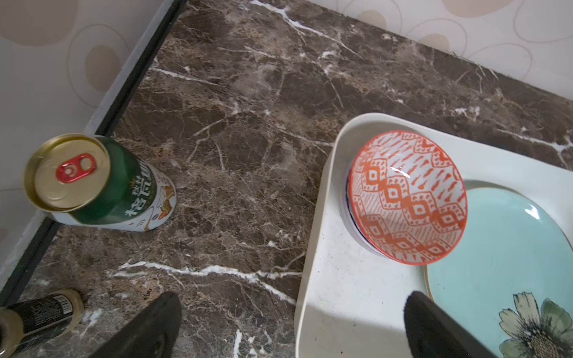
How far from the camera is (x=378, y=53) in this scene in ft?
1.156

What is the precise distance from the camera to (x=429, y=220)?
227mm

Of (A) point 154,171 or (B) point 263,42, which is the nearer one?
(A) point 154,171

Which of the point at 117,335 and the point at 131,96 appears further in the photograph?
the point at 131,96

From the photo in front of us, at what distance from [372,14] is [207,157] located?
0.339 metres

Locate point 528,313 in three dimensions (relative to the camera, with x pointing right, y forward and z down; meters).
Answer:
(0.297, 0.274, 0.153)

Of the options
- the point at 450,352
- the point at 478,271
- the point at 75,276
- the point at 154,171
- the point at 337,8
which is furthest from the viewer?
the point at 337,8

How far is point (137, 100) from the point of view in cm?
30.0

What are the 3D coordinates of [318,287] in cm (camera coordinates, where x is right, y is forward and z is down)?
(3.7, 26.2, 11.6)

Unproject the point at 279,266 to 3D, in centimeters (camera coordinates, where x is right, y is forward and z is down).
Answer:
(-0.8, 26.6, 9.4)

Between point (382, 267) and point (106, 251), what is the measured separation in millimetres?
313

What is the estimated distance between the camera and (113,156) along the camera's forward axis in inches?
6.76

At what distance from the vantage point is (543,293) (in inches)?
11.04

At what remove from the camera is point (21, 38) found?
0.761 ft

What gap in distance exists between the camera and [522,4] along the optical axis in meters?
0.298

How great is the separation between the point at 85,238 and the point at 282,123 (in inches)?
10.17

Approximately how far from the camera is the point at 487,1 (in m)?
0.307

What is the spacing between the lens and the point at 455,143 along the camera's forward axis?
243 millimetres

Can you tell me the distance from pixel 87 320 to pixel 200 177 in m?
0.173

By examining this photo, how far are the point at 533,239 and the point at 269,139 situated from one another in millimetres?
372

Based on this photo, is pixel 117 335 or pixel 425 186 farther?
pixel 425 186

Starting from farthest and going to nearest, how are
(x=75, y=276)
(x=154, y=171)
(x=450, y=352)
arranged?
(x=75, y=276)
(x=154, y=171)
(x=450, y=352)

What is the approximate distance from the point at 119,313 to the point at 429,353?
28.7 centimetres
